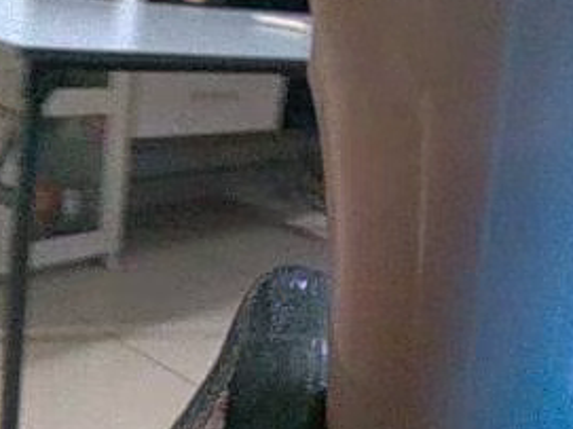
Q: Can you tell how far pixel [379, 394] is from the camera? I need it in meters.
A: Depth: 0.059 m.
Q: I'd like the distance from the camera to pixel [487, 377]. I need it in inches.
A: 2.2 in from the camera.
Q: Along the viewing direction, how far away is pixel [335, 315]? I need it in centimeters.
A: Estimated at 6.3 cm.
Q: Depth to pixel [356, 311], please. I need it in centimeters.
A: Depth: 5.9 cm.
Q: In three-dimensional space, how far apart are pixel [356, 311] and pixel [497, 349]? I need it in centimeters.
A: Roughly 1.0 cm.
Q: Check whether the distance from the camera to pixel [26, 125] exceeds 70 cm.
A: Yes
